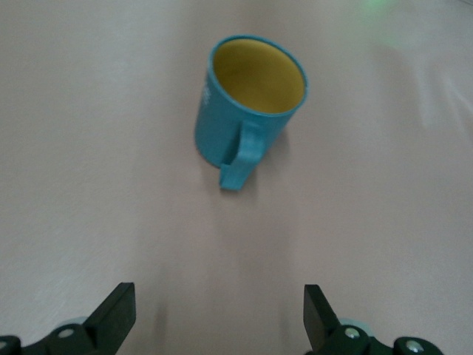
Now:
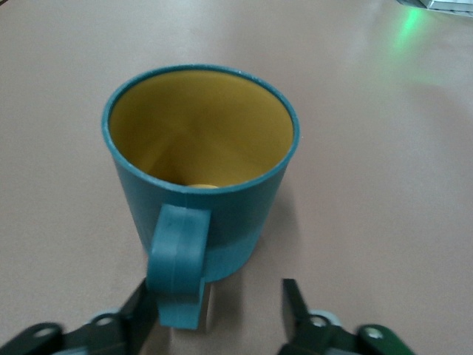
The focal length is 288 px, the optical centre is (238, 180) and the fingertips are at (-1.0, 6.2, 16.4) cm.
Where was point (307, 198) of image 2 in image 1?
[295, 127]
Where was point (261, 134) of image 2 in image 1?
[280, 81]
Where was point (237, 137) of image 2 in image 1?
[262, 80]
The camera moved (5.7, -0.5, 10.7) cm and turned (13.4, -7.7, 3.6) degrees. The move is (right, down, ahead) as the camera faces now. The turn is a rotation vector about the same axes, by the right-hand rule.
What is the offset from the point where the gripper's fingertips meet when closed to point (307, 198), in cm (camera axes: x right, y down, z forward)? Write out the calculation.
Match in image 1: (295, 127)
Lens distortion: small
Corrected for the turn = (295, 127) rotated by (-13.4, 7.7, -3.6) degrees = (334, 190)
Disparity in x = 334 - 307 = 27 px
Pixels from centre = 334 - 238 = 96 px
Depth = (focal length × move right - pixels from centre × move ahead) / disparity = (288 × 5.7 - 96 × 10.7) / 27 = (1641.6 - 1027.2) / 27 = 614.4 / 27 = 22.8 cm
Right of the camera = (x - centre x) × depth / focal length = (307 - 238) × 22.8 / 288 = 5.5 cm
Down from the camera = (y - centre y) × depth / focal length = (198 - 180) × 22.8 / 288 = 1.4 cm
Offset = (right, down, depth) - fingertips = (5.5, 1.4, 22.8) - (-1.0, 6.2, 16.4) = (6.5, -4.8, 6.4) cm
Would the fingertips close on that exact spot? no
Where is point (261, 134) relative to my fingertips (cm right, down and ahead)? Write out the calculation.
Match in image 1: (280, 81)
Lens distortion: small
Corrected for the turn = (280, 81) rotated by (-13.4, 7.7, -3.6) degrees = (313, 147)
Disparity in x = 313 - 261 = 52 px
Pixels from centre = 313 - 238 = 75 px
Depth = (focal length × move right - pixels from centre × move ahead) / disparity = (288 × 5.7 - 75 × 10.7) / 52 = (1641.6 - 802.5) / 52 = 839.1 / 52 = 16.1 cm
Right of the camera = (x - centre x) × depth / focal length = (261 - 238) × 16.1 / 288 = 1.3 cm
Down from the camera = (y - centre y) × depth / focal length = (134 - 180) × 16.1 / 288 = -2.6 cm
Offset = (right, down, depth) - fingertips = (1.3, -2.6, 16.1) - (-1.0, 6.2, 16.4) = (2.3, -8.8, -0.3) cm
Would the fingertips close on that exact spot? no
